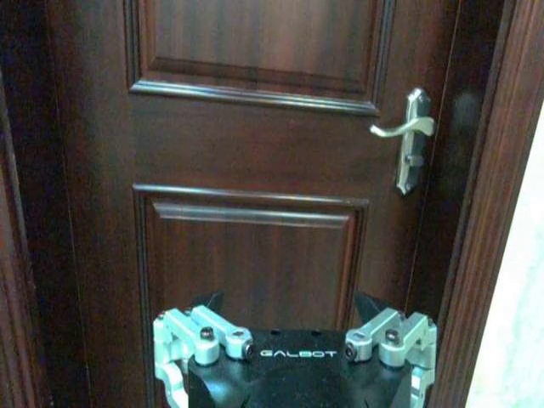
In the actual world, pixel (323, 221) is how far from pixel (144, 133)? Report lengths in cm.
35.5 cm
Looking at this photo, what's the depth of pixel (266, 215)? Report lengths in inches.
21.3 in
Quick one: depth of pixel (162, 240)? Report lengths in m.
0.535 m
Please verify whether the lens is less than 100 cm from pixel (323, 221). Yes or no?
Yes
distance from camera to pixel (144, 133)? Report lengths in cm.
49.0 cm
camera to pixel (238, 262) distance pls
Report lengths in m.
0.558 m
